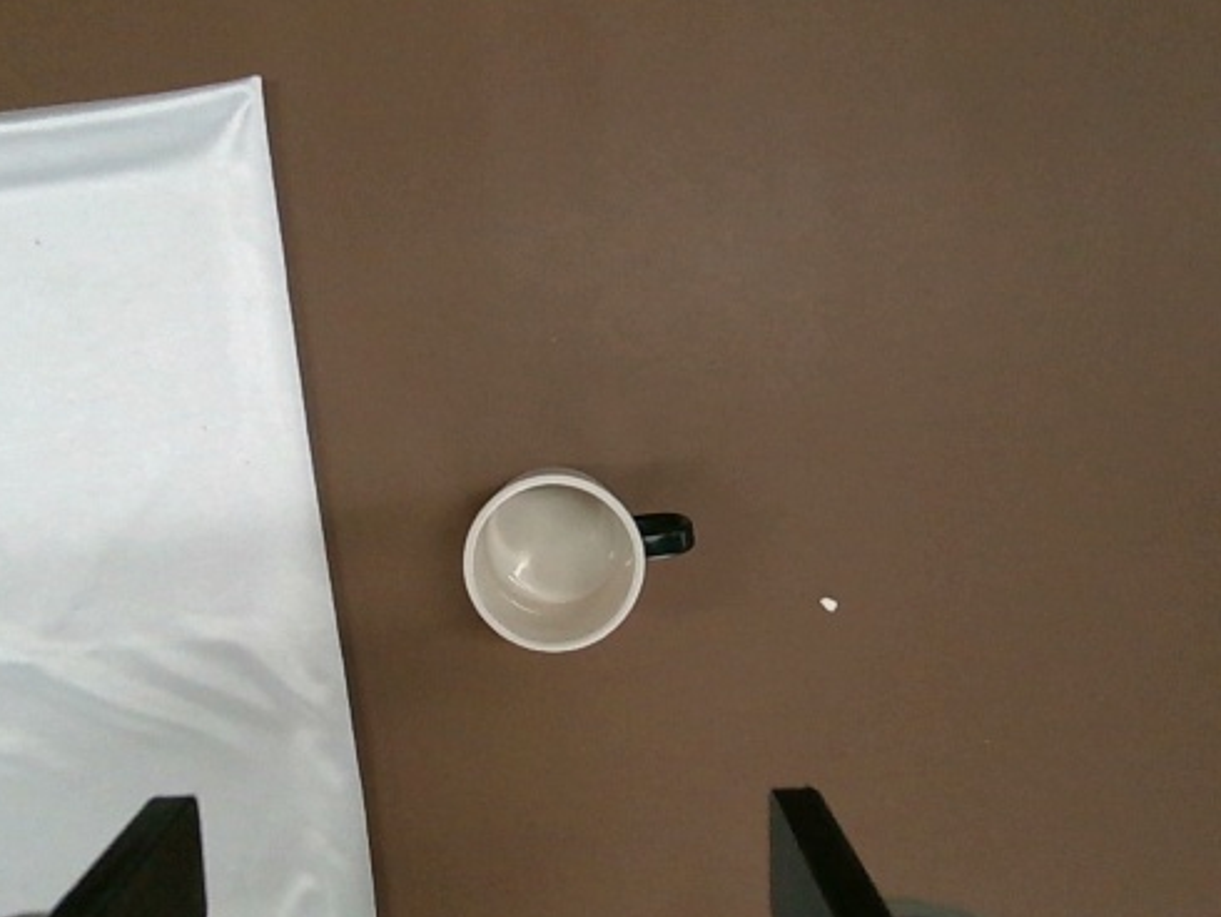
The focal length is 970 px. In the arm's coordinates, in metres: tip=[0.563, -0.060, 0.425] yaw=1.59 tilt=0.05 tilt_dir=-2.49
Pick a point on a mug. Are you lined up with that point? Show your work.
Mug: pixel (551, 564)
Where the gripper would land: (548, 500)
Gap right in the image ≈ 0.002 m
Gap up in the image ≈ -0.040 m
Image right, in the arm's axes = (cos(yaw), sin(yaw)) = (cos(1.59), sin(1.59)) = (-0.019, 1.000)
Image up, in the arm's axes = (-sin(yaw), cos(yaw)) = (-1.000, -0.019)
Move = gap right × image right + gap up × image up = 0.002 × (-0.019, 1.000) + (-0.040) × (-1.000, -0.019) = (0.040, 0.003) m
Goal = tip + move = (0.563, -0.060) + (0.040, 0.003) = (0.603, -0.057) m
Distance to move = √(0.040² + 0.003²) = 0.040 m
Lined up (within 0.02 m)? 0.040 ≥ 0.02, so no
